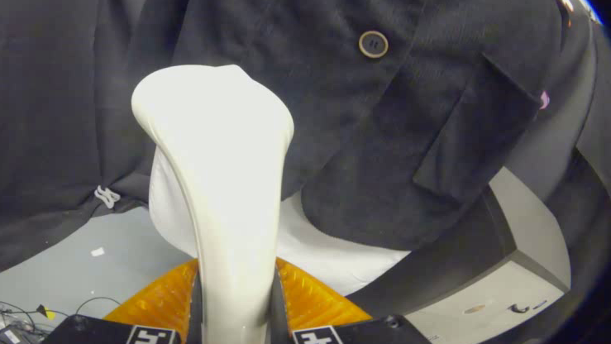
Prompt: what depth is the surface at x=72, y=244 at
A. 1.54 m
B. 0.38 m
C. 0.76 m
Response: C.

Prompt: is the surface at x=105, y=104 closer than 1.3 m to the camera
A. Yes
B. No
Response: A.

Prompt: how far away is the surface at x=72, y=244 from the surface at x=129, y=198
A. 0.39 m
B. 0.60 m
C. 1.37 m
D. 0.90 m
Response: A.

